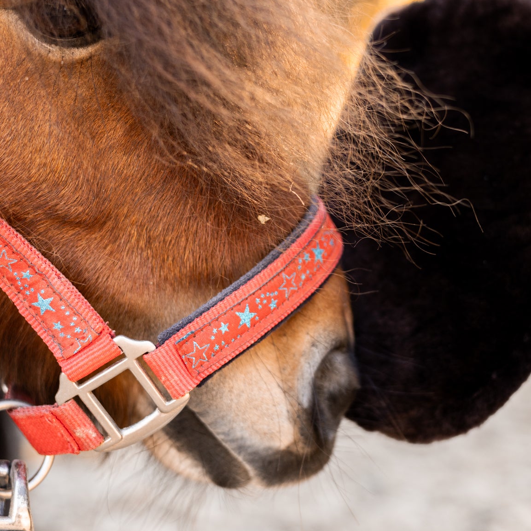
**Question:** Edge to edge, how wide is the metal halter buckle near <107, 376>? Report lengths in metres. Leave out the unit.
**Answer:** 0.055

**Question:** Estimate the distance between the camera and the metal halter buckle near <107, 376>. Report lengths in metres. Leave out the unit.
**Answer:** 0.488

